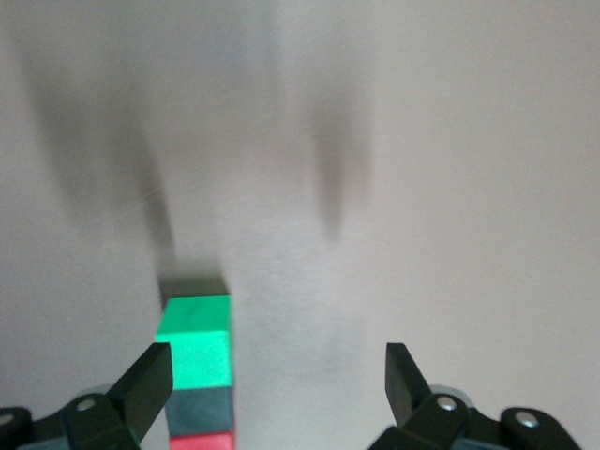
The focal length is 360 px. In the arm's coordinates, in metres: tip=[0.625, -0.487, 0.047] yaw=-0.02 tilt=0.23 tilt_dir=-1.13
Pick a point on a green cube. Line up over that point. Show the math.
Green cube: pixel (194, 325)
Where the gripper would land: (276, 312)
Error right in the picture ≈ -0.039 m
Error up in the picture ≈ 0.014 m (measured parallel to the ground, though from here the point appears below the landing spot)
Picture right, in the arm's axes = (cos(yaw), sin(yaw)) = (cos(-0.02), sin(-0.02)) = (1.000, -0.020)
Picture up, in the arm's axes = (-sin(yaw), cos(yaw)) = (0.020, 1.000)
Move = error right × picture right + error up × picture up = -0.039 × (1.000, -0.020) + 0.014 × (0.020, 1.000) = (-0.039, 0.015) m
New position = tip + move = (0.625, -0.487) + (-0.039, 0.015) = (0.586, -0.472) m
Length of the move = √((-0.039)² + 0.015²) = 0.042 m
Lined up before the move (within 0.02 m)? 0.042 ≥ 0.02, so no
